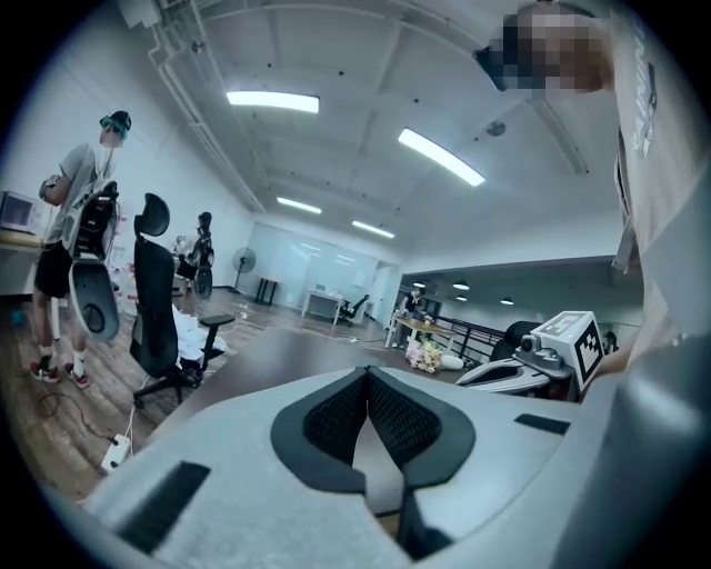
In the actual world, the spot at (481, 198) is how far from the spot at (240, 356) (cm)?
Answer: 416.1
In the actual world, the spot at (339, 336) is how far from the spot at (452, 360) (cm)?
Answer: 302.0
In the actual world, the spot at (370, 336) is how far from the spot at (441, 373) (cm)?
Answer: 360.5
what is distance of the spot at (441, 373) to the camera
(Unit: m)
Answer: 0.786
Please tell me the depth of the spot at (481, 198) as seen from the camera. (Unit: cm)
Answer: 277.6
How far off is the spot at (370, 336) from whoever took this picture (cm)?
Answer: 427.7
